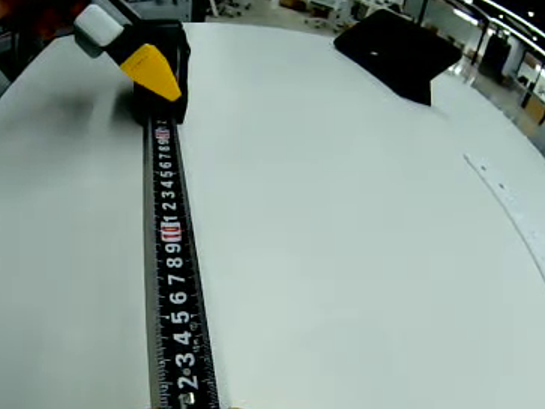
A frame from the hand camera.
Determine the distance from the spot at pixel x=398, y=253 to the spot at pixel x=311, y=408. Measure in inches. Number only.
4.9
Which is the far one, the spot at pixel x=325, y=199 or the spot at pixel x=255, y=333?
spot at pixel x=325, y=199
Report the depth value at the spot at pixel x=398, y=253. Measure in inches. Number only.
8.4
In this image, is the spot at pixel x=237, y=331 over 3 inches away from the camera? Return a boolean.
true
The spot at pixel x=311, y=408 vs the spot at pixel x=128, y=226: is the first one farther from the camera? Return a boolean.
false
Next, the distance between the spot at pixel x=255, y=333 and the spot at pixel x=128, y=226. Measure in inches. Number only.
3.8
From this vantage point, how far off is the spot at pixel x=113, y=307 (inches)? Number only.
5.4
